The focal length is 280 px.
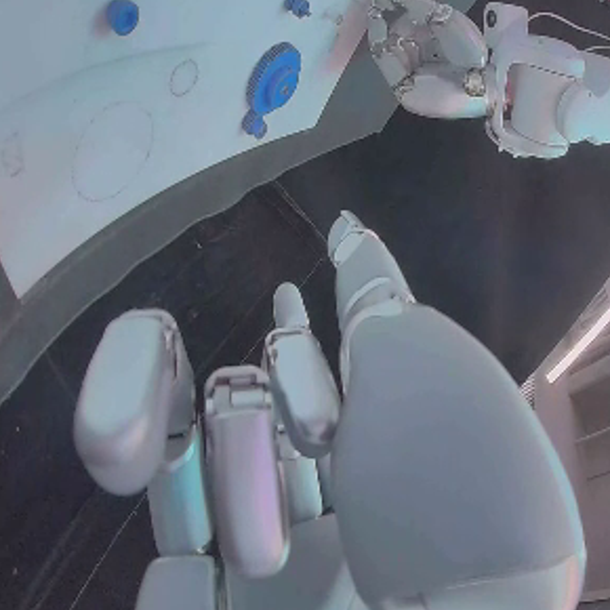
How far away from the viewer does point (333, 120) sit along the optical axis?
0.468 m

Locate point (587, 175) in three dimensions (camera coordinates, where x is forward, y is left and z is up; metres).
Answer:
(0.587, -0.884, 0.380)

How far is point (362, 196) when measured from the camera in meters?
0.920

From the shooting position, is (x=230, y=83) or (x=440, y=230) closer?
(x=230, y=83)

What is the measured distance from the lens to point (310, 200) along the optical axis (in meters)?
0.989

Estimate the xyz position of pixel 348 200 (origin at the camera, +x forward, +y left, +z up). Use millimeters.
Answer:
(936, -137, 283)

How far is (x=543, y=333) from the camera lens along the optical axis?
34.51 inches

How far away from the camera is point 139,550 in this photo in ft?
1.786

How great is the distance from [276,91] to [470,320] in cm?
98.9

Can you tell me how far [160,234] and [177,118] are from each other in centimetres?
11.8

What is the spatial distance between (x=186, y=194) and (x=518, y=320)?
44.69 inches

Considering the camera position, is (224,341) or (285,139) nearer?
(285,139)

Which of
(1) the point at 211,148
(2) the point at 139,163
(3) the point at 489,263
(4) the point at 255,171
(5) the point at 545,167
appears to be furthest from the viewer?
(3) the point at 489,263

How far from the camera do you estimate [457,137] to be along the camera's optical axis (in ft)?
2.389

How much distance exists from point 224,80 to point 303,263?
80.2 cm

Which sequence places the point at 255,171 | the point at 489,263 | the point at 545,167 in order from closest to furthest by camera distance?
the point at 255,171 → the point at 545,167 → the point at 489,263

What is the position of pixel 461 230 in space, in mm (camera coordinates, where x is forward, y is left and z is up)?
(846, -514, 213)

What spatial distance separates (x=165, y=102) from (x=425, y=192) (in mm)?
835

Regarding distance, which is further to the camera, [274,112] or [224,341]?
[224,341]

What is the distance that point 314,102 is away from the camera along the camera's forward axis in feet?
1.194

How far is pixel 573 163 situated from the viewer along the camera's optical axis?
0.599 m

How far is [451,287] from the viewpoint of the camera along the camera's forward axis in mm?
923

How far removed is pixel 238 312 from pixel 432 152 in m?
0.706
